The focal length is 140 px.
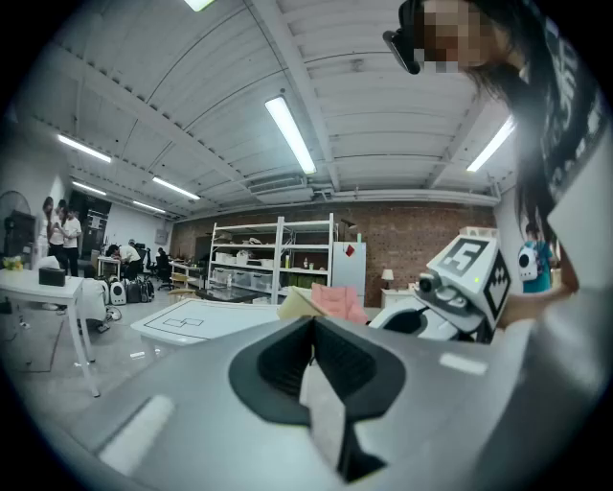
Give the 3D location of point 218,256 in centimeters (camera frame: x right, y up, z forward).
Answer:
(-224.1, -28.9, 325.5)

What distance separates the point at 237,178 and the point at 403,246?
3817 mm

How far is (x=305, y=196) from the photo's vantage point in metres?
3.156

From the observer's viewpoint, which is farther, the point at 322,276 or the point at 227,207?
the point at 227,207

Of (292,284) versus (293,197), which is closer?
(292,284)

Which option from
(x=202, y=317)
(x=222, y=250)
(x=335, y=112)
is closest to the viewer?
(x=202, y=317)

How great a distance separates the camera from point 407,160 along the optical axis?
211.0 cm

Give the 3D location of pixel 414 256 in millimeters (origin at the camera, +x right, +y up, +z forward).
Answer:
(2185, -241, 2621)

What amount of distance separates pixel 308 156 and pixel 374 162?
135.4 centimetres

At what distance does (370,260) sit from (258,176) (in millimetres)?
2943

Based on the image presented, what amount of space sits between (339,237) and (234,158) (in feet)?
8.790

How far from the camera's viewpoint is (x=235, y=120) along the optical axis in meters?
1.523

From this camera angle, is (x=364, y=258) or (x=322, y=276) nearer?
(x=364, y=258)

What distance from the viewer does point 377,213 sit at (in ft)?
9.700

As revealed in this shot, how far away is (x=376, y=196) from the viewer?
278.0 cm

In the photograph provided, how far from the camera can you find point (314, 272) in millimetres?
2510

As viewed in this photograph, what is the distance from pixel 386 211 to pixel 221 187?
13.556 feet

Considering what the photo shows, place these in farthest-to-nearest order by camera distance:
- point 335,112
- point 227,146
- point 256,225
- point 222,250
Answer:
1. point 222,250
2. point 256,225
3. point 227,146
4. point 335,112

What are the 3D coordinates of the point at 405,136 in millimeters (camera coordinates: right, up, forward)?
(1452, 1632, 1634)

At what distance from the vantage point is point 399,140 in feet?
5.687

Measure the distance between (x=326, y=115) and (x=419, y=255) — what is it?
301.8 cm

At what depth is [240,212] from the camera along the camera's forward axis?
411.3cm

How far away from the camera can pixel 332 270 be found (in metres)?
2.414
